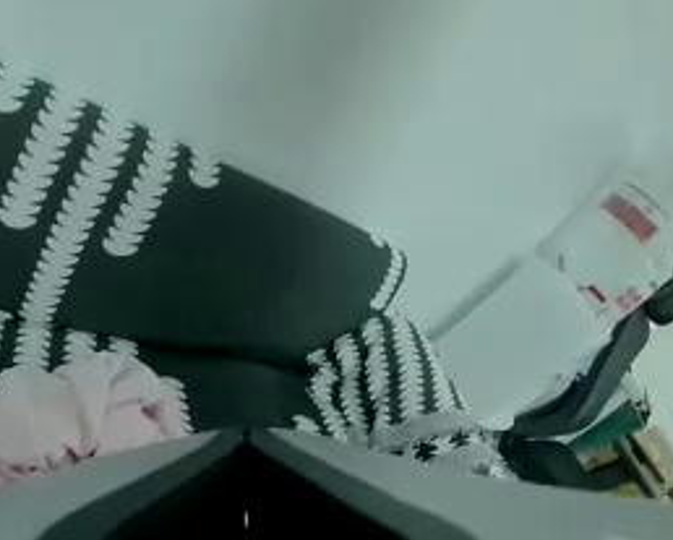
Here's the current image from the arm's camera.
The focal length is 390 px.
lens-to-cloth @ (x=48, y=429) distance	0.25 m
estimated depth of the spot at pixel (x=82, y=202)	0.39 m
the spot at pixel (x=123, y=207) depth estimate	0.43 m
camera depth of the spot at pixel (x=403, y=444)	0.69 m
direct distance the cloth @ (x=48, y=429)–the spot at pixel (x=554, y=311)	1.14 m
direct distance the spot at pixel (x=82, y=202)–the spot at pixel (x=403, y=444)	0.64 m
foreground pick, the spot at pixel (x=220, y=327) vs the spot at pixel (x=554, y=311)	the spot at pixel (x=220, y=327)
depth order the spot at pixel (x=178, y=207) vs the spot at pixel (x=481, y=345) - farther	the spot at pixel (x=481, y=345)
